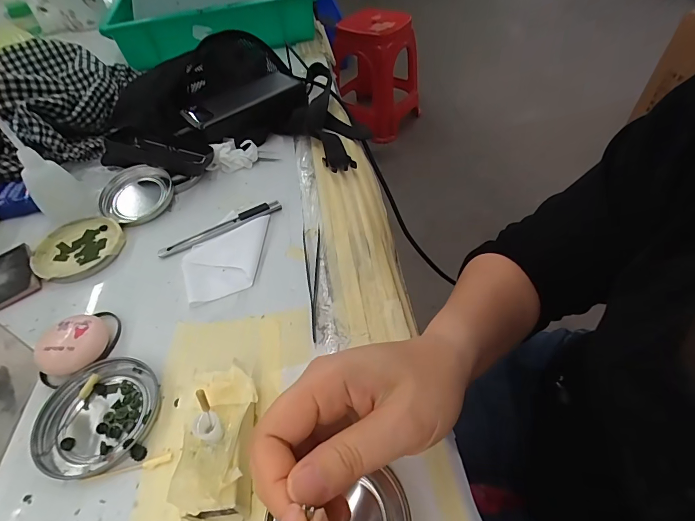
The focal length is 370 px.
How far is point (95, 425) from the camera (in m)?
0.26
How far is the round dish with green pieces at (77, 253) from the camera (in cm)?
36.7
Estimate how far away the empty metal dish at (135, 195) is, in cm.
40.4
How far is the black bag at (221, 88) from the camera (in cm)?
48.3
